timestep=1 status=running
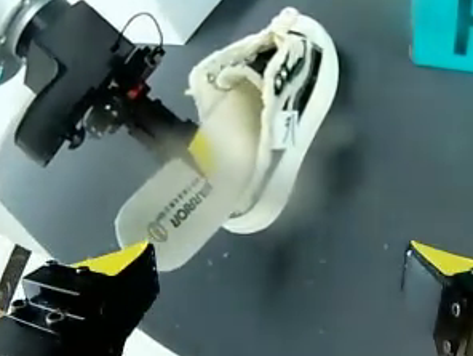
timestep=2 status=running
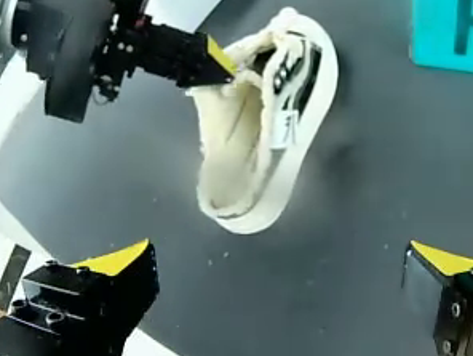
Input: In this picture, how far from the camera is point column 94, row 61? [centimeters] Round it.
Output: The camera sees point column 94, row 61 at a depth of 19 cm.
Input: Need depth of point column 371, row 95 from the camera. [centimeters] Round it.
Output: The distance between the lens and point column 371, row 95 is 34 cm.
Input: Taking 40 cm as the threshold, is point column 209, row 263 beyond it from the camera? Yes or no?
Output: No
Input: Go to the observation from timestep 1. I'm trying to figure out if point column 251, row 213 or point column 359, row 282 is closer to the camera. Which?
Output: When point column 251, row 213 and point column 359, row 282 are compared by distance to the camera, the closer is point column 359, row 282.
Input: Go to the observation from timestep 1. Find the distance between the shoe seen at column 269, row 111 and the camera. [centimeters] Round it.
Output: The camera is separated from the shoe seen at column 269, row 111 by 29 cm.
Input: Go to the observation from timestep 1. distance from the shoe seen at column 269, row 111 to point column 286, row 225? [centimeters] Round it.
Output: The real-world distance between the shoe seen at column 269, row 111 and point column 286, row 225 is approximately 11 cm.
